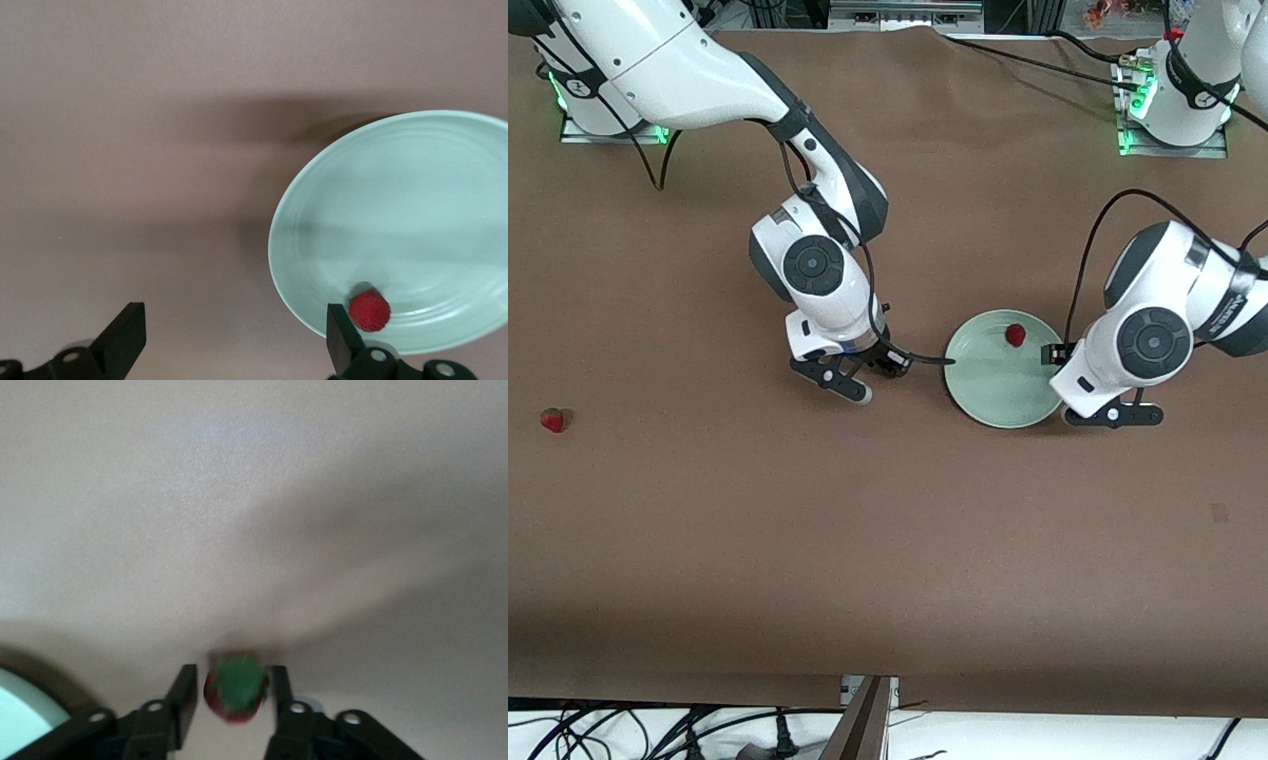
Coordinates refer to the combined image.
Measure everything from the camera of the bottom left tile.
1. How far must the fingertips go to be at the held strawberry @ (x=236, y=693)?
The gap is 0.021 metres.
